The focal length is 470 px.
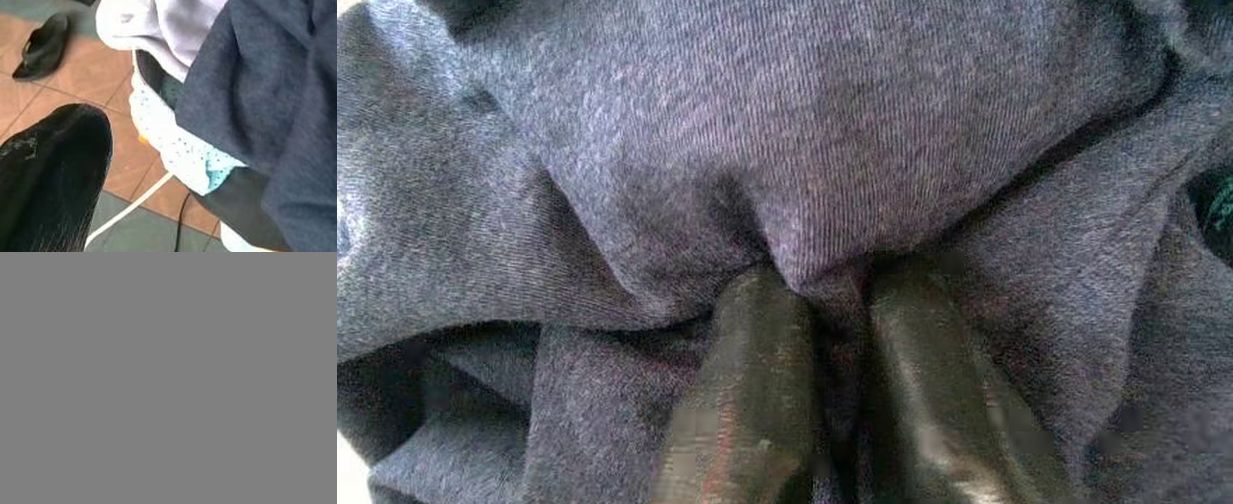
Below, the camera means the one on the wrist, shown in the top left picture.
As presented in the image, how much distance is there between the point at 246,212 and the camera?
0.911ft

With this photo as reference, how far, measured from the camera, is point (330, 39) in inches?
6.76

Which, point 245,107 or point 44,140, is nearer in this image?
point 44,140

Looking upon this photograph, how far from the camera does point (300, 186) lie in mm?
190

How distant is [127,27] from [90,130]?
8.36 inches

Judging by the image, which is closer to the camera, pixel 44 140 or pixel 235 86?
pixel 44 140

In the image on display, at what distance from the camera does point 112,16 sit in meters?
0.307

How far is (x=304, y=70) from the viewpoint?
0.625ft

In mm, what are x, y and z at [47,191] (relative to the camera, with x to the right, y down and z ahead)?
(-18, 10, 74)

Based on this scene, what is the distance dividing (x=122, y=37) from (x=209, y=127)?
11.0 centimetres

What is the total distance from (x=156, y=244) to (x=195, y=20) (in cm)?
70.3

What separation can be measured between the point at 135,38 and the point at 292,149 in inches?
5.76

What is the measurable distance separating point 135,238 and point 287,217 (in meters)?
0.742

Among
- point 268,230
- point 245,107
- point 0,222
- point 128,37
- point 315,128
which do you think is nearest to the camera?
point 0,222

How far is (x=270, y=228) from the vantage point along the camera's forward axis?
0.855 feet

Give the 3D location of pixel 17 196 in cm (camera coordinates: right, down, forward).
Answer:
(-2.1, 1.0, 6.9)

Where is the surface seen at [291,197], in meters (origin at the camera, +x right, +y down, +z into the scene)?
(0.054, 0.031, 0.197)

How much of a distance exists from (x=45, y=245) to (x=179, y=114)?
178mm

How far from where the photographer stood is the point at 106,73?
112.1cm

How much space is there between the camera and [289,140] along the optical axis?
0.199 metres

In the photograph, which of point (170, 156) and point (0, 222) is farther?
point (170, 156)

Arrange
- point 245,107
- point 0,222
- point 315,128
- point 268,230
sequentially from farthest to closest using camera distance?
point 268,230
point 245,107
point 315,128
point 0,222

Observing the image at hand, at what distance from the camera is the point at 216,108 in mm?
226
